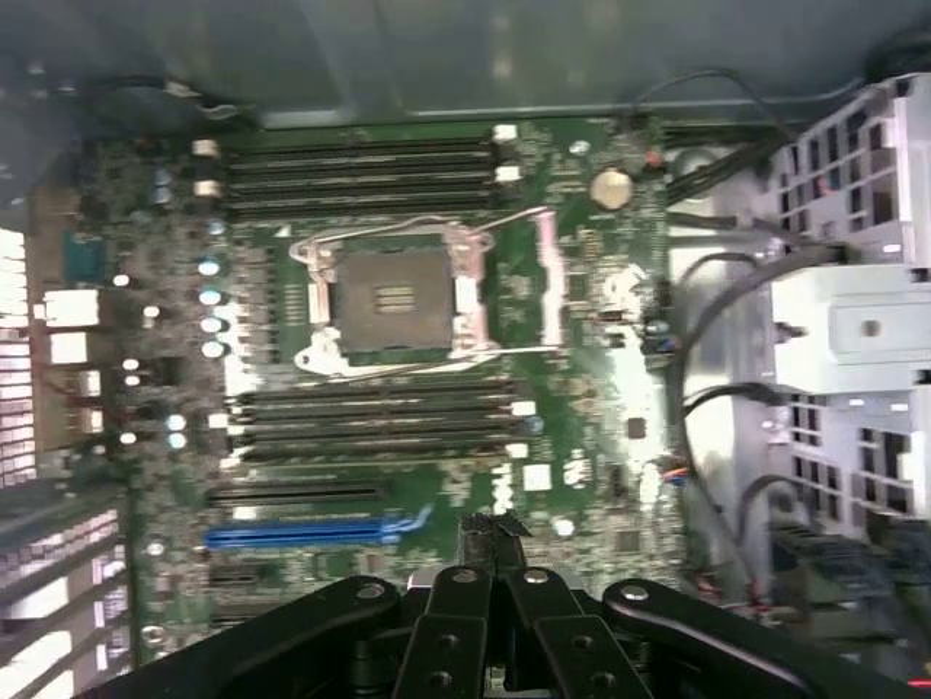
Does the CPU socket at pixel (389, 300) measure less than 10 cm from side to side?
Yes.
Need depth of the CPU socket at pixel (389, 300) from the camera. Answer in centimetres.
Roughly 29.2 cm.
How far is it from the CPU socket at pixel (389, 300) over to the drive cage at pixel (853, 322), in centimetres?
Around 20.2 cm.
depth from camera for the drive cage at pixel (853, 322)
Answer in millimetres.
215 mm or so.
